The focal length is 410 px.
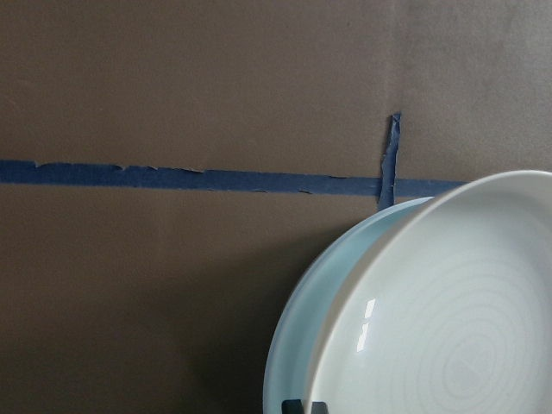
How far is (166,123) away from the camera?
0.598ft

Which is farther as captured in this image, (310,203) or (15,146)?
(310,203)

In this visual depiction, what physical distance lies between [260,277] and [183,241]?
0.137ft

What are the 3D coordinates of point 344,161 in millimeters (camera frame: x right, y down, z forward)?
(35, -27, 208)

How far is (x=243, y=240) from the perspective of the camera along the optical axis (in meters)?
0.20

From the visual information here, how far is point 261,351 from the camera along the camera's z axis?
203 millimetres

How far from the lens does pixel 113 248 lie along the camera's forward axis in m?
0.18

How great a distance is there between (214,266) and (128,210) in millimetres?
46

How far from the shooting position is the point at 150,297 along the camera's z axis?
0.612 ft

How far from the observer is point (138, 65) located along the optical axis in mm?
177

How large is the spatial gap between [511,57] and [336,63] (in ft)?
0.35

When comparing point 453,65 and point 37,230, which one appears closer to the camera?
point 37,230

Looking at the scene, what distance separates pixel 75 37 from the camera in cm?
16.9

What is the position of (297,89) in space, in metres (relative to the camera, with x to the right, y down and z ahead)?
(0.011, -0.061, 0.198)

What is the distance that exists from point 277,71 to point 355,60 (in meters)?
0.04

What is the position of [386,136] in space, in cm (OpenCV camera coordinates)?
(5.8, -4.1, 21.3)

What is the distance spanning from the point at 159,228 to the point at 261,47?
0.10m

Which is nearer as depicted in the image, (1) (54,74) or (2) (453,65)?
(1) (54,74)

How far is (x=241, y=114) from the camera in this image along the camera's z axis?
0.627 feet

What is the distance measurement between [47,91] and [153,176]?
0.178ft

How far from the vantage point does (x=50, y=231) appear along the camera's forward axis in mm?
173
